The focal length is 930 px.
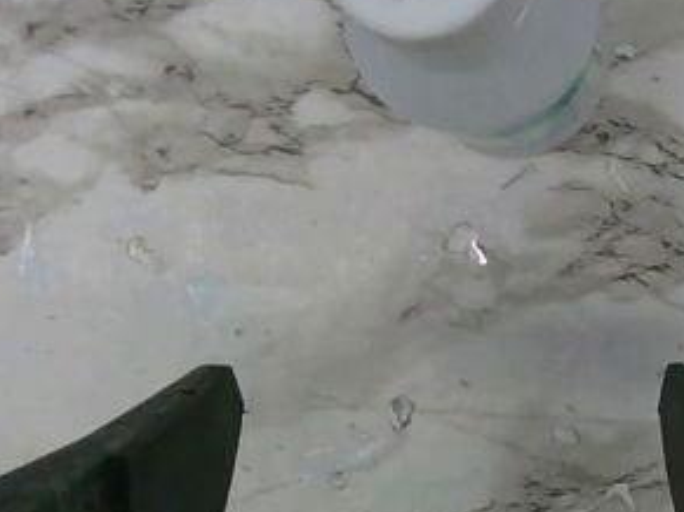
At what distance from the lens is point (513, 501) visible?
0.739 ft

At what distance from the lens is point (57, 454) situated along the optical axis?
112 millimetres

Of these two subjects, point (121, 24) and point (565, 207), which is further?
point (121, 24)

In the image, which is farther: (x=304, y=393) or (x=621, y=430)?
(x=304, y=393)

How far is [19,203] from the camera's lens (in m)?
0.264

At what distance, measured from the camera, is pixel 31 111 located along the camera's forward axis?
0.860ft

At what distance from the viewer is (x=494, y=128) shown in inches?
6.48

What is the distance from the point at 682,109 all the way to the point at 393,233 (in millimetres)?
76

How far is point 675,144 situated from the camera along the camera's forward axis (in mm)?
211

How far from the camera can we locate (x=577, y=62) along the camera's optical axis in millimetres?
157

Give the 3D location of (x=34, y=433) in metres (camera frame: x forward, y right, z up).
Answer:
(0.265, -0.082, -0.048)

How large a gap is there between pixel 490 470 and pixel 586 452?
24mm

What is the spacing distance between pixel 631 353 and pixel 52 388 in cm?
15.4

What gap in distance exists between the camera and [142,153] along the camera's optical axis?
253mm

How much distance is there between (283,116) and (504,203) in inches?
2.39

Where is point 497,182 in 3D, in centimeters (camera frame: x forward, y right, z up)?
(22.4, 3.8, 1.8)

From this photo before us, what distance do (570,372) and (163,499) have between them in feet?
0.418

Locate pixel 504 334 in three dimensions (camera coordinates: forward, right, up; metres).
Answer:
(0.225, 0.040, -0.019)

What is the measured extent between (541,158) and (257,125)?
0.240 ft

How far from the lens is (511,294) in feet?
0.734

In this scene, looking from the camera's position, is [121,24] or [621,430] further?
[121,24]
